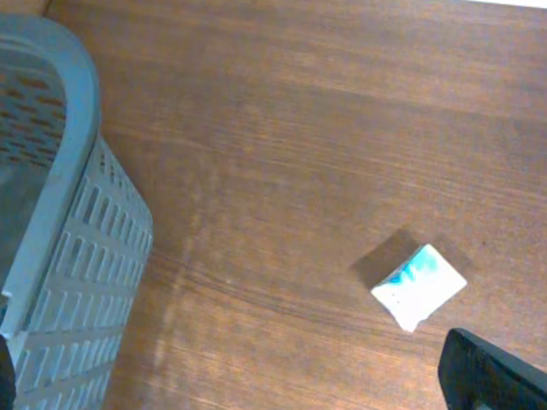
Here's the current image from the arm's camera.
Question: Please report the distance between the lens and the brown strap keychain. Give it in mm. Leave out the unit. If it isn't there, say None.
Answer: None

